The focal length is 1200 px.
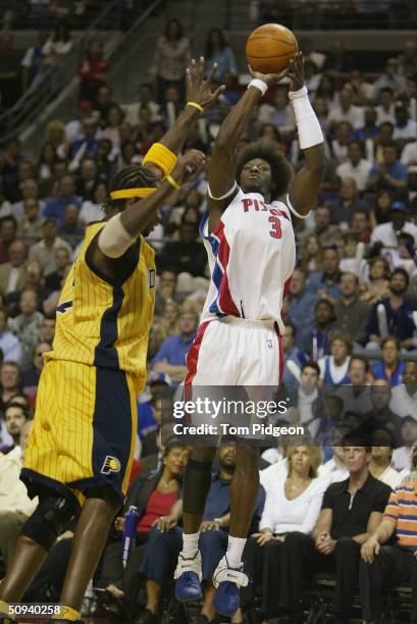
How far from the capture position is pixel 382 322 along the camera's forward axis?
42.9 feet

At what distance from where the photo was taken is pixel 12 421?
11.9 m

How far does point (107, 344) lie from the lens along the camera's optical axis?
629 cm

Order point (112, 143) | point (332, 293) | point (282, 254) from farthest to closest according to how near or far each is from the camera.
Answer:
1. point (112, 143)
2. point (332, 293)
3. point (282, 254)

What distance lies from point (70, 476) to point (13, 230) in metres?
11.0

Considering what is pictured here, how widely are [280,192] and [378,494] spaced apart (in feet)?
11.6

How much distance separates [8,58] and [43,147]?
114 inches

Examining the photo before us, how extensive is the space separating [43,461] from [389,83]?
1368cm

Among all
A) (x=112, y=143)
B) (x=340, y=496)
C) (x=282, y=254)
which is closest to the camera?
(x=282, y=254)

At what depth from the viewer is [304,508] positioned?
34.1 ft

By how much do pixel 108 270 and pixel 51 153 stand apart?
13.1 m

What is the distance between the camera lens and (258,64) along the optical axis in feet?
23.2

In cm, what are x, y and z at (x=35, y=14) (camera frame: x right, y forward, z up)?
(-329, 2283, 564)

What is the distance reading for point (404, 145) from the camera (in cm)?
1688

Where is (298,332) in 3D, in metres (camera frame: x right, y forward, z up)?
(1.00, 13.36, -0.23)

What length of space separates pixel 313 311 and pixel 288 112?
5711 millimetres

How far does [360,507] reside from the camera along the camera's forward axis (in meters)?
10.2

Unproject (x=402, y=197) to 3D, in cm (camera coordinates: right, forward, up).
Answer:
(248, 1540, 147)

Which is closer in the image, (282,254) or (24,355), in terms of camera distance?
(282,254)

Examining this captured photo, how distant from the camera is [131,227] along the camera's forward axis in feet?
19.6

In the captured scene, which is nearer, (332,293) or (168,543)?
(168,543)

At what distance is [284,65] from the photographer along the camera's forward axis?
7.09 metres

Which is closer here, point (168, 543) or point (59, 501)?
point (59, 501)
